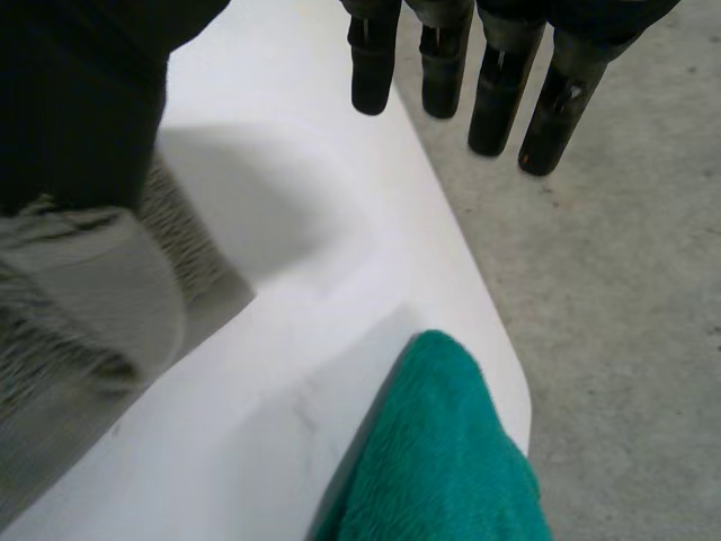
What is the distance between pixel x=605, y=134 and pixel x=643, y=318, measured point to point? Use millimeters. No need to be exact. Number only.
210
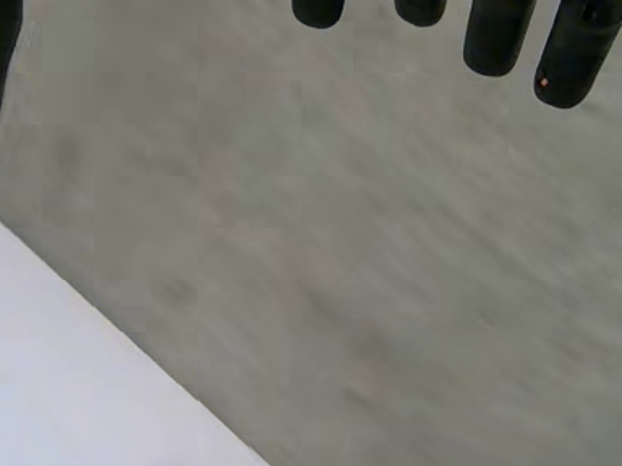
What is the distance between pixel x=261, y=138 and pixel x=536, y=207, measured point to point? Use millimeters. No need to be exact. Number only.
260
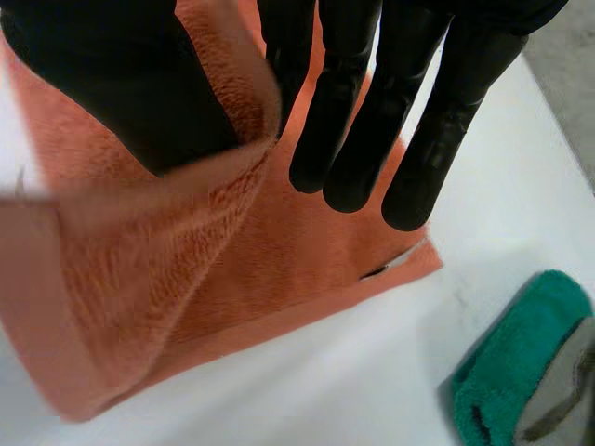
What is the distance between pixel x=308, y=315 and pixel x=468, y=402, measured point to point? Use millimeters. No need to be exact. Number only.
133
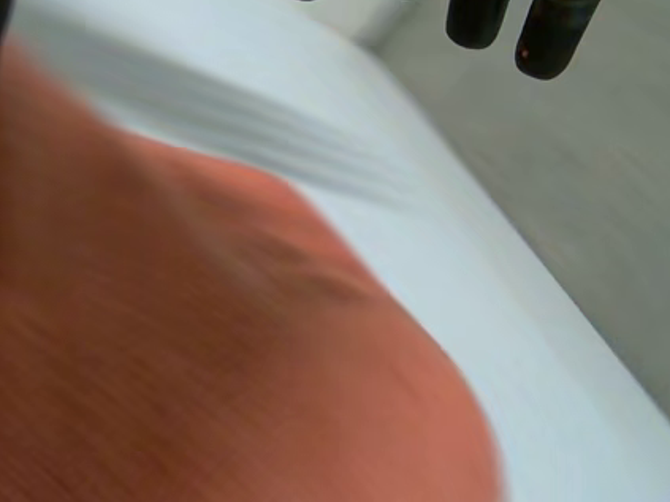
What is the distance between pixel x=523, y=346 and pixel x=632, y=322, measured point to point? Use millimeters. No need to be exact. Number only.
237
